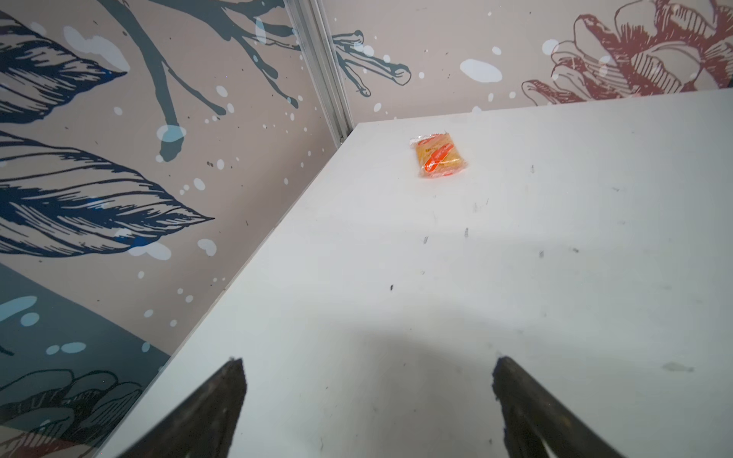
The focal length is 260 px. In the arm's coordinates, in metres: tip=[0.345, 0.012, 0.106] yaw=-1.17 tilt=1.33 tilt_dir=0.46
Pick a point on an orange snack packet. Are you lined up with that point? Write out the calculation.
Orange snack packet: pixel (438, 157)
Where the gripper would land if lowered straight down: (403, 435)
Offset right in the picture ≈ 0.077 m
Offset up in the picture ≈ 0.255 m
Picture right, in the arm's axes = (cos(yaw), sin(yaw)) = (cos(-1.17), sin(-1.17)) = (0.390, -0.921)
Picture up, in the arm's axes = (-sin(yaw), cos(yaw)) = (0.921, 0.390)
Move = offset right * picture right + offset up * picture up = 0.077 * (0.390, -0.921) + 0.255 * (0.921, 0.390) = (0.265, 0.029) m
Goal = tip + move = (0.345, 0.012) + (0.265, 0.029) = (0.610, 0.041) m
Distance to move = sqrt(0.265^2 + 0.029^2) = 0.267 m
Lined up (within 0.02 m)? 0.267 >= 0.02, so no
